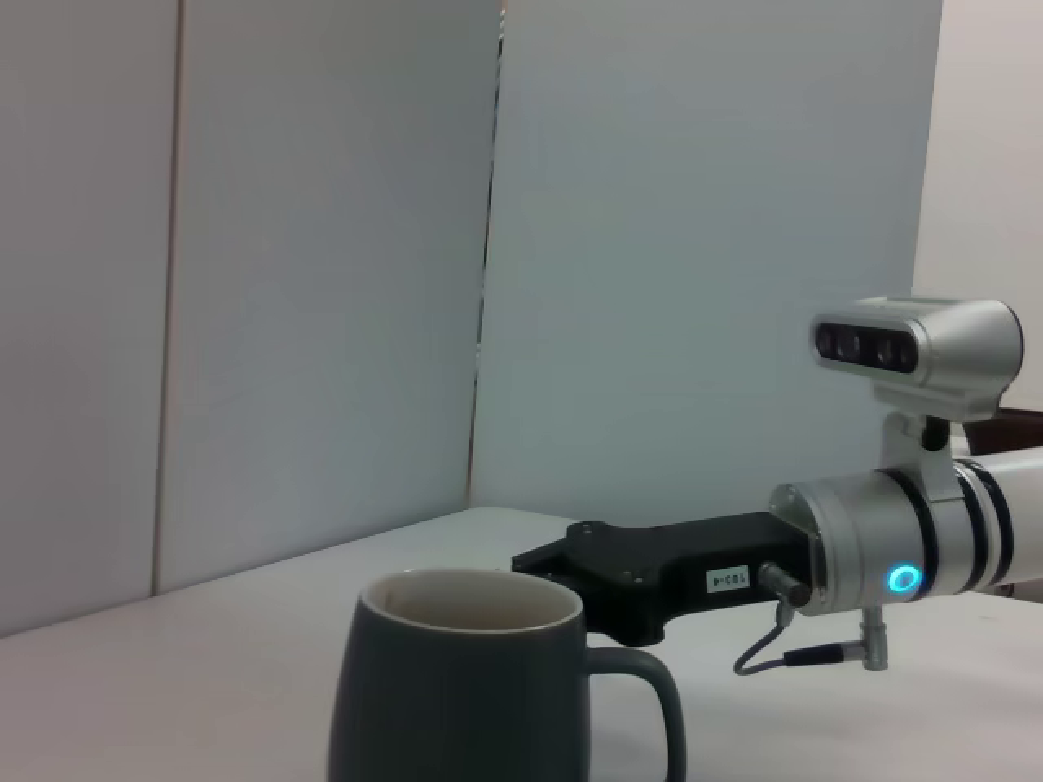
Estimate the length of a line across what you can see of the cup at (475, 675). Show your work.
True size ≈ 11.5 cm
Edge pixels: (339, 675), (670, 675)
Size in the image = 670 - 339 = 331 px
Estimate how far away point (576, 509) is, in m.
0.94
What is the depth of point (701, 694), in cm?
51.3
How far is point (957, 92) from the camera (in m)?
2.37
